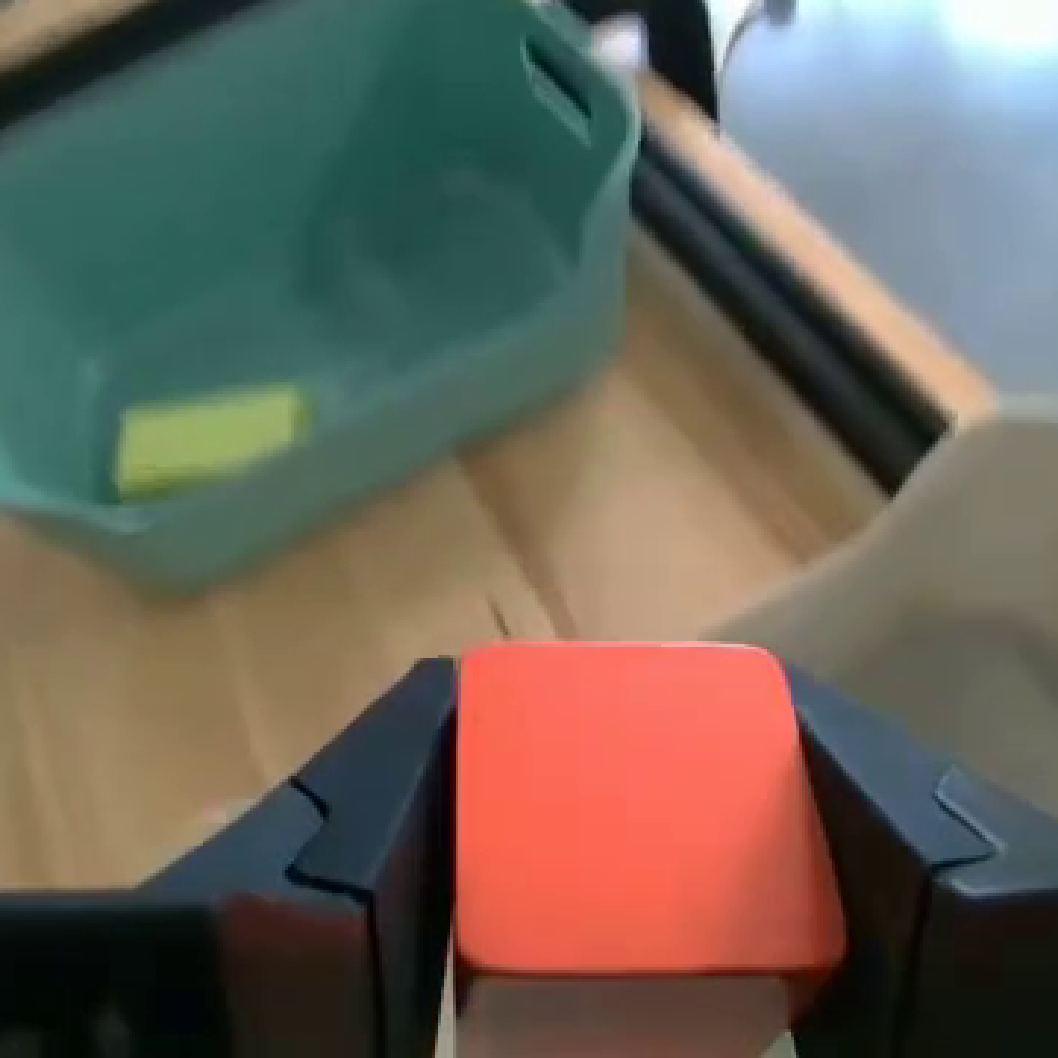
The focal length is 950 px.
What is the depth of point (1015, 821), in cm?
6.7
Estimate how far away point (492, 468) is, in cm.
29.8
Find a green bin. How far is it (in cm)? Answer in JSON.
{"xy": [283, 280], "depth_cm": 35.4}
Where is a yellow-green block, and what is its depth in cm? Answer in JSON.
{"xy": [207, 439], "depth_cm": 29.8}
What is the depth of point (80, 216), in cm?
31.8
